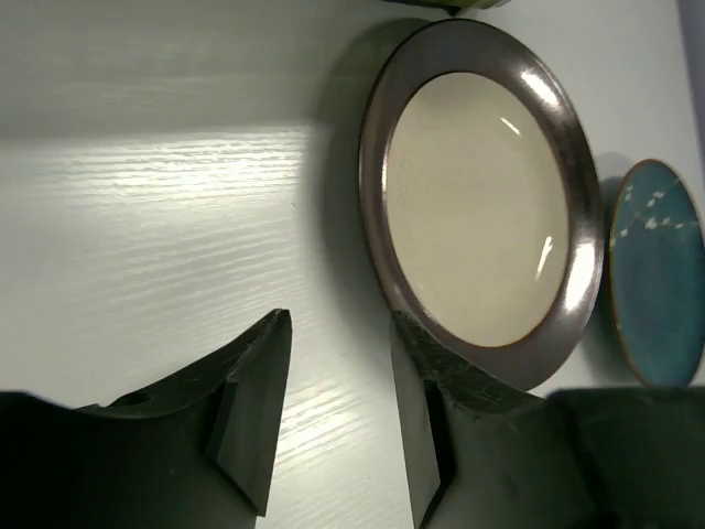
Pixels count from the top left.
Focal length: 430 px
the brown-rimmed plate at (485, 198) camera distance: 0.286 meters
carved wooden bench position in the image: no carved wooden bench visible
